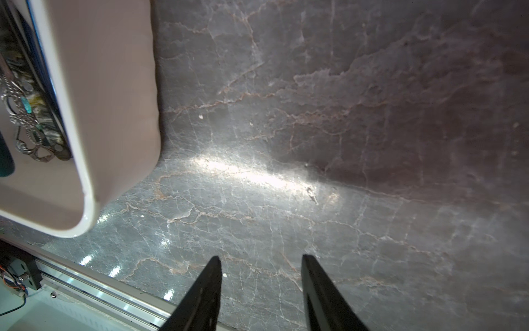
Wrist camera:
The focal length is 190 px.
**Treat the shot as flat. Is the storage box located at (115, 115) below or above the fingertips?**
above

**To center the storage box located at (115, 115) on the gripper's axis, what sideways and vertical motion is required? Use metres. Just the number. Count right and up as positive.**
(-0.080, 0.065)

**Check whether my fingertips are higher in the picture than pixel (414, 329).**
yes

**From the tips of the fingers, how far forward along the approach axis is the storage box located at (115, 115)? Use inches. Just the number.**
1.4

